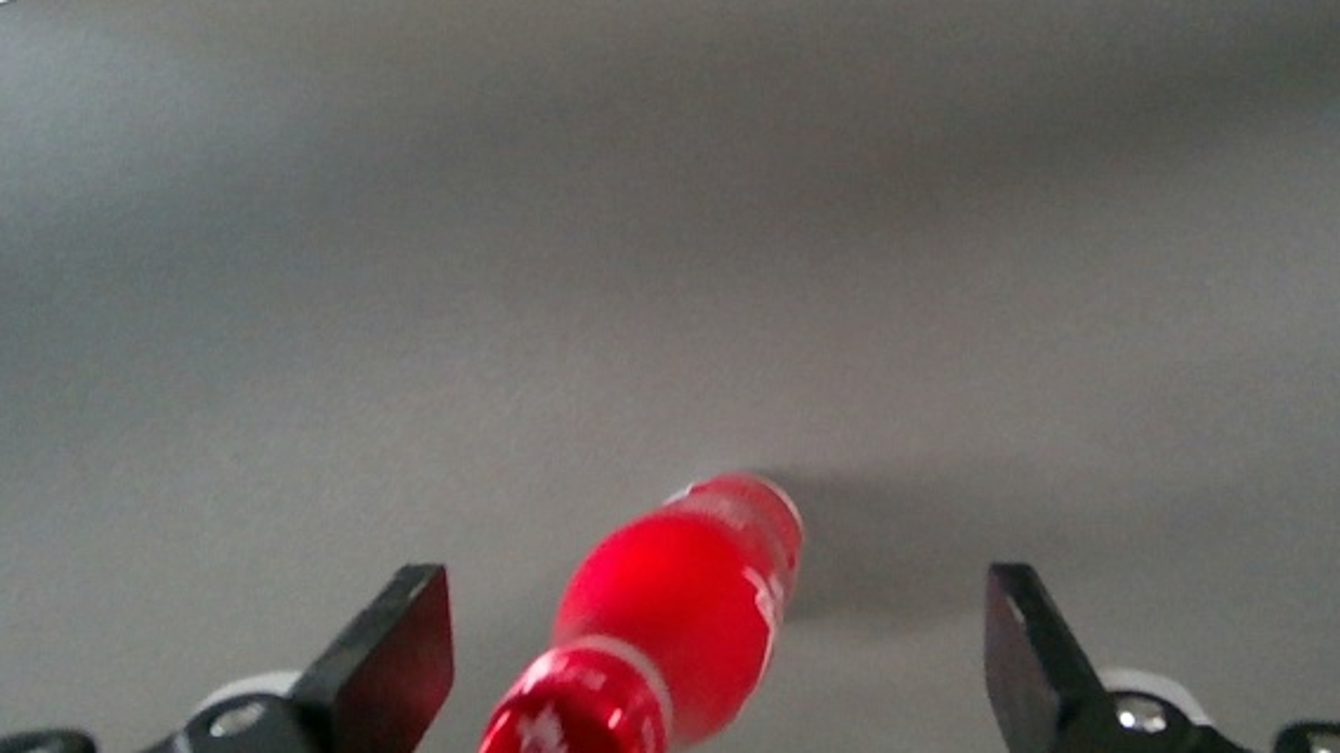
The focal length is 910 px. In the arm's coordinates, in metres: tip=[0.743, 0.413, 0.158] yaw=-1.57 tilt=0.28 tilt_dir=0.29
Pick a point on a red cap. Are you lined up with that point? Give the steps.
Red cap: pixel (574, 744)
Going straight down, the gripper lands at: (776, 492)
Offset right in the image ≈ -0.021 m
Offset up in the image ≈ -0.024 m
Image right, in the arm's axes = (cos(yaw), sin(yaw)) = (cos(-1.57), sin(-1.57)) = (0.001, -1.000)
Image up, in the arm's axes = (-sin(yaw), cos(yaw)) = (1.000, 0.001)
Move = offset right * image right + offset up * image up = -0.021 * (0.001, -1.000) + (-0.024) * (1.000, 0.001) = (-0.024, 0.021) m
Target = tip + move = (0.743, 0.413) + (-0.024, 0.021) = (0.719, 0.434) m
Length of the move = sqrt((-0.024)^2 + 0.021^2) = 0.032 m
Lined up (within 0.02 m)? 0.032 >= 0.02, so no
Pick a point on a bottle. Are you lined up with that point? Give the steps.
Bottle: pixel (668, 619)
Going straight down, the gripper lands at: (776, 492)
Offset right in the image ≈ -0.013 m
Offset up in the image ≈ -0.014 m
Image right, in the arm's axes = (cos(yaw), sin(yaw)) = (cos(-1.57), sin(-1.57)) = (0.001, -1.000)
Image up, in the arm's axes = (-sin(yaw), cos(yaw)) = (1.000, 0.001)
Move = offset right * image right + offset up * image up = -0.013 * (0.001, -1.000) + (-0.014) * (1.000, 0.001) = (-0.014, 0.013) m
Target = tip + move = (0.743, 0.413) + (-0.014, 0.013) = (0.729, 0.426) m
Length of the move = sqrt((-0.014)^2 + 0.013^2) = 0.019 m
Lined up (within 0.02 m)? 0.019 < 0.02, so yes
